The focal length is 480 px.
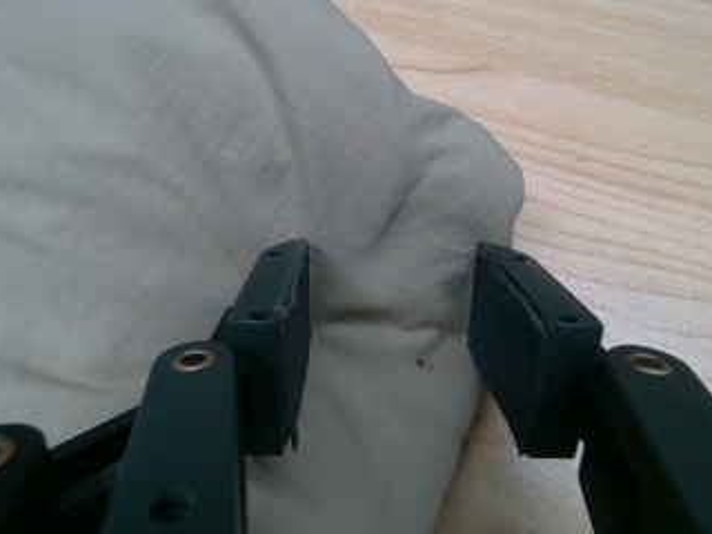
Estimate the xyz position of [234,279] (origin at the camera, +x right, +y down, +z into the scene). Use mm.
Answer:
(-28, 3, 111)

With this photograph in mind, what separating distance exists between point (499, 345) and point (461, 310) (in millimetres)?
18

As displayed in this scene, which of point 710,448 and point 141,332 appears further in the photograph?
point 141,332

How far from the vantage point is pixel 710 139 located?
13.5cm

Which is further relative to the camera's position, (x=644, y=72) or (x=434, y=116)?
(x=644, y=72)

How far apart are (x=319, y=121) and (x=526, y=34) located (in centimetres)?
8.7

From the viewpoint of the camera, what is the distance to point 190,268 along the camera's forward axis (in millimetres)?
113

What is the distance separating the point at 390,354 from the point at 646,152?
96 mm

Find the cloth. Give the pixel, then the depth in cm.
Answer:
(105,143), 12.7 cm

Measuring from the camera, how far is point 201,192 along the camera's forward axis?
0.12 meters

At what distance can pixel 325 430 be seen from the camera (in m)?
0.09

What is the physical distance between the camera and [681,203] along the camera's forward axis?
0.415ft

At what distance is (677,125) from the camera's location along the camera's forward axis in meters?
0.14

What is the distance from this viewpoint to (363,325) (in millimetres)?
103

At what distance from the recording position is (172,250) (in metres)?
0.12

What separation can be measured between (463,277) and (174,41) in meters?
0.10

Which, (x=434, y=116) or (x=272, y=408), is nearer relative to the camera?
(x=272, y=408)

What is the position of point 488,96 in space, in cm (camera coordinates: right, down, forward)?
(4.0, -5.2, 14.7)
